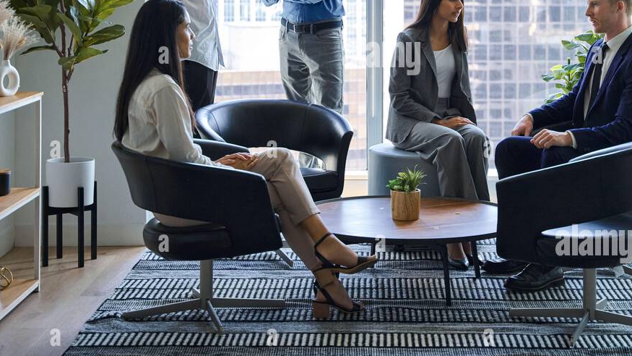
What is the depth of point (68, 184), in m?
4.527
